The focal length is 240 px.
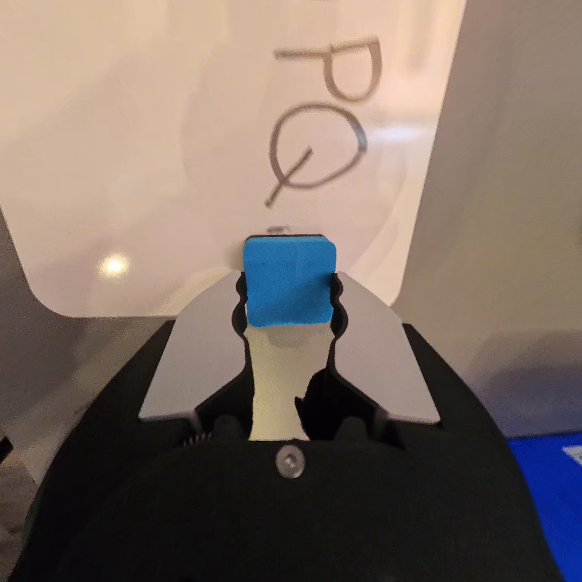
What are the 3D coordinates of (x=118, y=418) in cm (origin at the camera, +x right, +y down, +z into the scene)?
(-4.2, 3.1, 6.0)

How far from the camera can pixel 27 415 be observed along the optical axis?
173 millimetres

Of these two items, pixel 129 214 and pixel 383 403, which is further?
pixel 129 214

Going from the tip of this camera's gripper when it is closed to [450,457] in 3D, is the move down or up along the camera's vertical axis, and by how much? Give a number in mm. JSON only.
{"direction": "down", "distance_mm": 45}

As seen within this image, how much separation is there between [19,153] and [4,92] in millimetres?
24

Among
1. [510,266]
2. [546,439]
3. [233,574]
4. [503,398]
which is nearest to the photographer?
[233,574]

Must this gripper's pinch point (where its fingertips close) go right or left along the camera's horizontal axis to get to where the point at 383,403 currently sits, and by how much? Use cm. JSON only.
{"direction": "right", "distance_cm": 2.5}

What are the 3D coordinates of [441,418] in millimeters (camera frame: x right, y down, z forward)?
(38, 32, 62)

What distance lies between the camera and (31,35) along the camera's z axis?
0.10 metres

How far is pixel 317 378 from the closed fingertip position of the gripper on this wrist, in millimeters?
92

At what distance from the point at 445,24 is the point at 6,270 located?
0.26m

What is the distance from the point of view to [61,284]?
14.3cm

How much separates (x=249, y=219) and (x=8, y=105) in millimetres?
117

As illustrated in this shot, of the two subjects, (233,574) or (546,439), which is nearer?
(233,574)

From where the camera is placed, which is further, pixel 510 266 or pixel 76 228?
pixel 510 266

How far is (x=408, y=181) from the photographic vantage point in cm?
14.5

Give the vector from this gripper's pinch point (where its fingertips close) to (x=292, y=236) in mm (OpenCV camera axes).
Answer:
(1, -25, 3)

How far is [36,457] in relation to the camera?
187 mm

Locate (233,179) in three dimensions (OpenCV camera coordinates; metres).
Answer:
(-0.032, -0.061, 0.133)

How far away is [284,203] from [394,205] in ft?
0.22

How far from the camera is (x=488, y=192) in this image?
0.502 ft

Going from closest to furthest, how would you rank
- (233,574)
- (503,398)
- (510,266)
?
(233,574) → (510,266) → (503,398)

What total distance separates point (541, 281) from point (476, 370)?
0.08 meters

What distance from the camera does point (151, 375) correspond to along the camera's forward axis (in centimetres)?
7.1

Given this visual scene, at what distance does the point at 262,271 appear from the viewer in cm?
13.2

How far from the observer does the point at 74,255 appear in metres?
0.14

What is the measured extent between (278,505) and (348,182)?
0.14 meters
